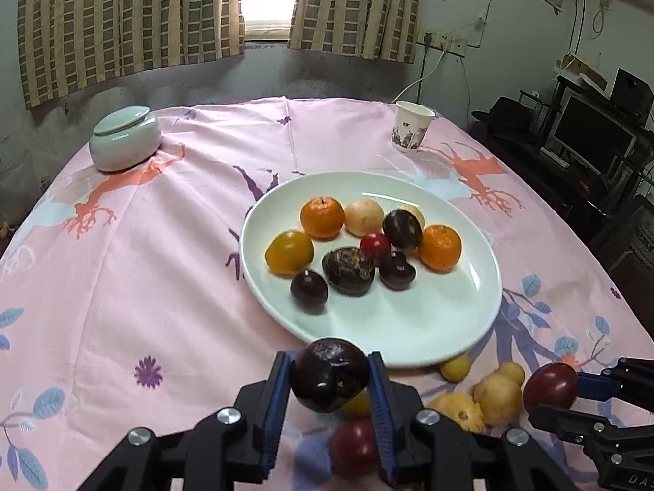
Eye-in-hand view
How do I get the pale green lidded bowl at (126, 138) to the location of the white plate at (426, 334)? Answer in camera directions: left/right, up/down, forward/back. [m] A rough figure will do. right: 0.41 metres, down: 0.28 metres and back: 0.12 metres
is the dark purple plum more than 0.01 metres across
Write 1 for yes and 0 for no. 1
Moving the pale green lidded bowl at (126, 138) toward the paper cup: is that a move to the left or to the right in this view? right
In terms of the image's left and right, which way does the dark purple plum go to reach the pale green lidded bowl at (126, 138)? left
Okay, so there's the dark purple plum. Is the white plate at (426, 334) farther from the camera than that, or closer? farther
